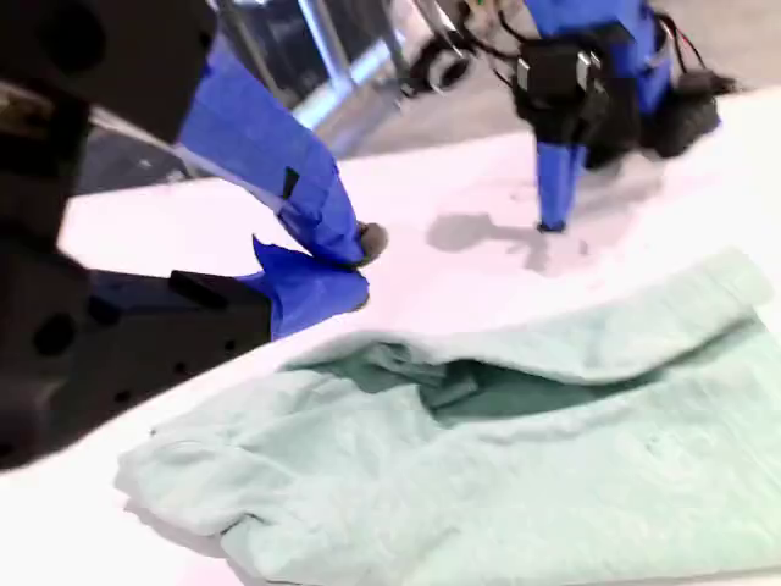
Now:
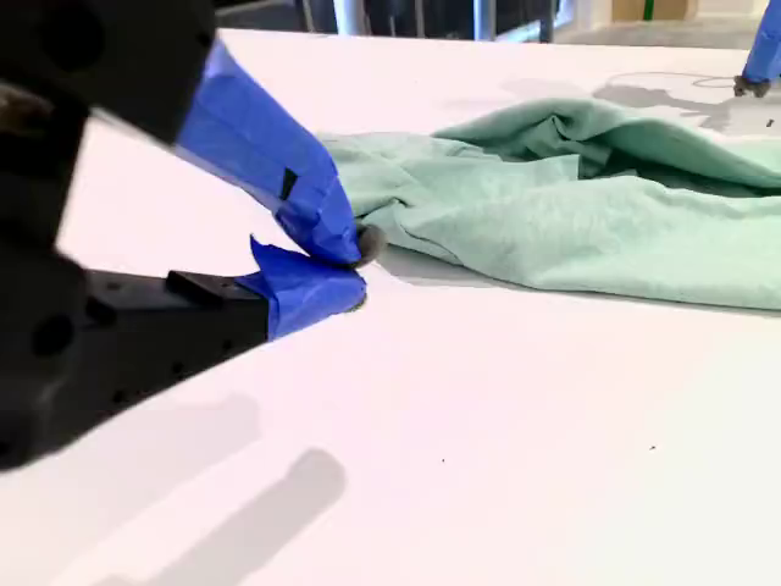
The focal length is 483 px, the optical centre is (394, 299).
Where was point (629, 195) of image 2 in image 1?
[467, 453]
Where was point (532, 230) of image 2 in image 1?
[389, 544]
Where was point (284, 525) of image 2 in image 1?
out of view
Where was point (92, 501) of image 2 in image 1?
out of view
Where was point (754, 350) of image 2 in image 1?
out of view
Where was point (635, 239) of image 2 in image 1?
[485, 503]
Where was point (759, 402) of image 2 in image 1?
out of view
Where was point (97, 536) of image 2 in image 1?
out of view
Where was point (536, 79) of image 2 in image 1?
[376, 224]
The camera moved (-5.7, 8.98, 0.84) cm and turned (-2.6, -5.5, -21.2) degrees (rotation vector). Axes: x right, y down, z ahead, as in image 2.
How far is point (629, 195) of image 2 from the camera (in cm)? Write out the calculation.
In image 1: (467, 453)
Lens distortion: small
With the camera's turn undone = (467, 453) rotated by (2.6, 5.5, 21.2) degrees = (456, 456)
Parallax in y = 456 − 195 = 261 px
Pixels from centre = 456 − 299 = 157 px
Depth = (focal length × move down − pixels from centre × move ahead) ÷ parallax = (483 × 8.98 − 157 × 0.84) ÷ 261 = (4337.34 − 131.88) ÷ 261 = 4205.46 ÷ 261 = 16.1 cm
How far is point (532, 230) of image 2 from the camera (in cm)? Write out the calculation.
In image 1: (389, 544)
Lens distortion: small
With the camera's turn undone = (389, 544) rotated by (2.6, 5.5, 21.2) degrees = (352, 507)
Parallax in y = 507 − 230 = 277 px
Pixels from centre = 507 − 299 = 208 px
Depth = (focal length × move down − pixels from centre × move ahead) ÷ parallax = (483 × 8.98 − 208 × 0.84) ÷ 277 = (4337.34 − 174.72) ÷ 277 = 4162.62 ÷ 277 = 15.0 cm
